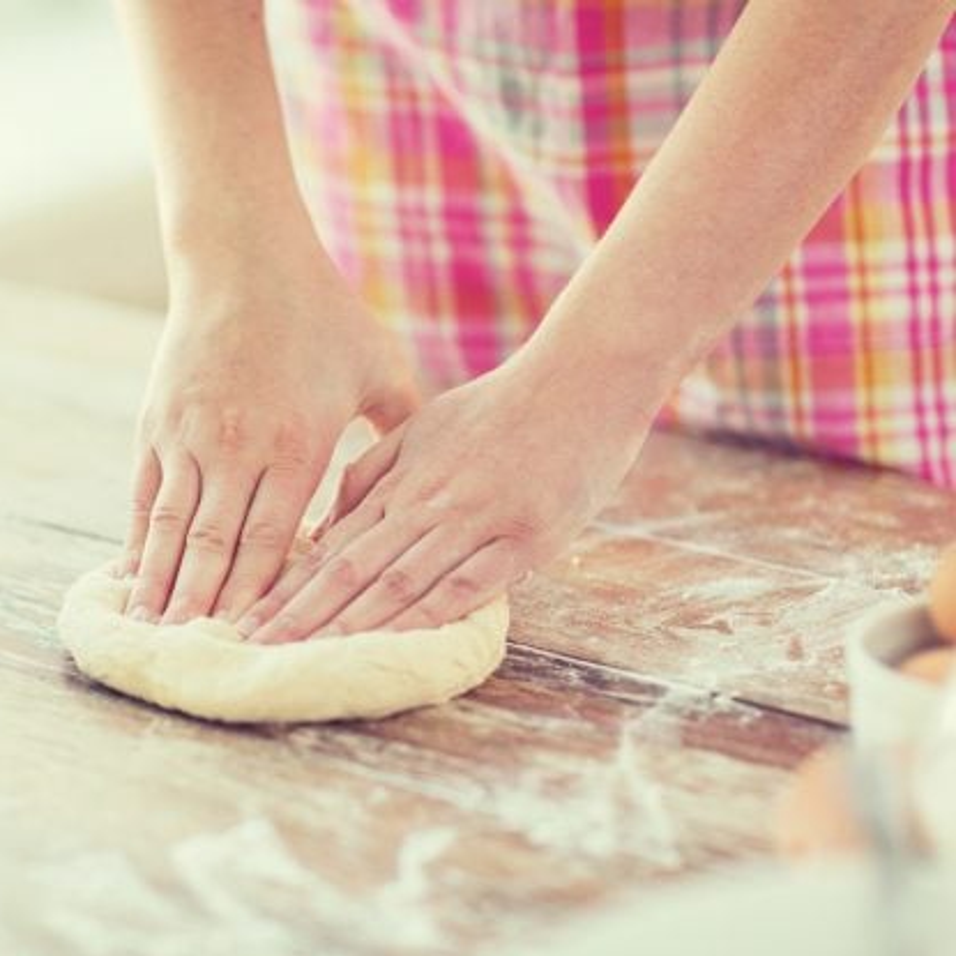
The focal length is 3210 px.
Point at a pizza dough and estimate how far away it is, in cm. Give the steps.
Pixel: (275, 669)
Edge pixels: (67, 646), (487, 673)
Span in pixels = √((487 - 67)² + (673 - 646)²) = 421 px
Actual span ≈ 19.6 cm
Depth = focal length · actual span / span in pixels = 3210 · 19.6 / 421 = 149.4 cm
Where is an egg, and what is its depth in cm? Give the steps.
Pixel: (818, 809)
Edge pixels: (807, 858), (830, 747)
Span in pixels = √((830 - 807)² + (858 - 747)²) = 113 px
Actual span ≈ 4.2 cm
Depth = focal length · actual span / span in pixels = 3210 · 4.2 / 113 = 119.3 cm
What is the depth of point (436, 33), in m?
1.904
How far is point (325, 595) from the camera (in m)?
1.548
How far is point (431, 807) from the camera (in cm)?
140.8
